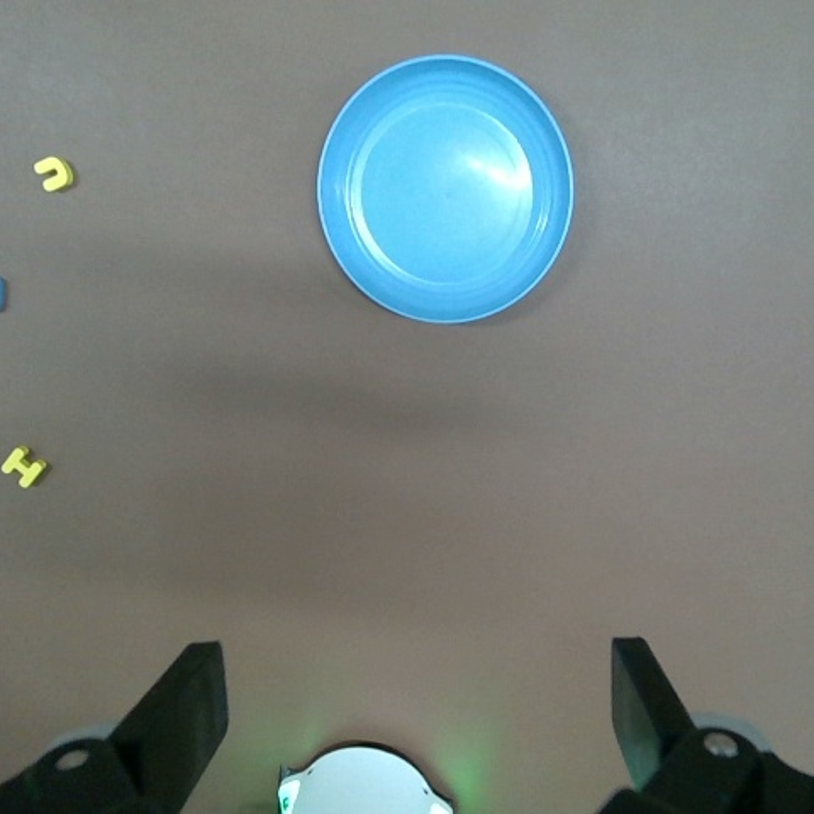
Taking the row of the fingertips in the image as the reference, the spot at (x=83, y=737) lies below it.
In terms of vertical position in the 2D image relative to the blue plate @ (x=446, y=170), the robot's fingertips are further down.
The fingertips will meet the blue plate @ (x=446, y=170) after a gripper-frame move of 0 centimetres to the right, 21 centimetres up and 38 centimetres forward.
